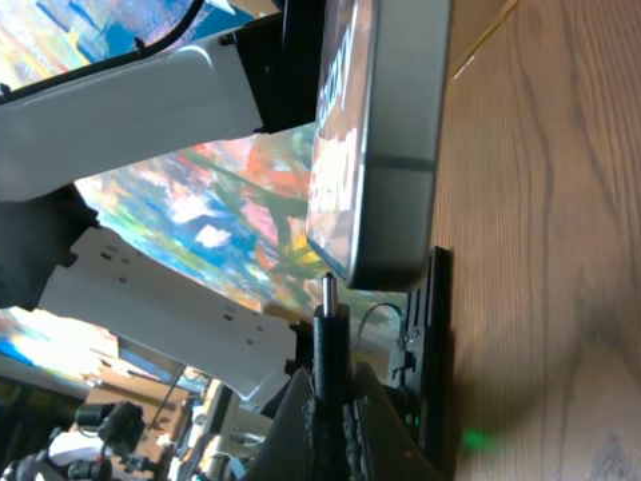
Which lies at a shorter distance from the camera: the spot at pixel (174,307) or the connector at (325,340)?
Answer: The connector at (325,340)
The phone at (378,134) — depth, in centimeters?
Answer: 4.7 cm
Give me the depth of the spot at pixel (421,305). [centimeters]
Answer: 49.3 cm
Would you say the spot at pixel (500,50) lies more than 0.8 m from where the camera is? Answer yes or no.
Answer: No
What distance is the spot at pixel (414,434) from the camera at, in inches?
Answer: 15.6 in
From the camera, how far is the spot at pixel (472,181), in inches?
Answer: 21.1 in
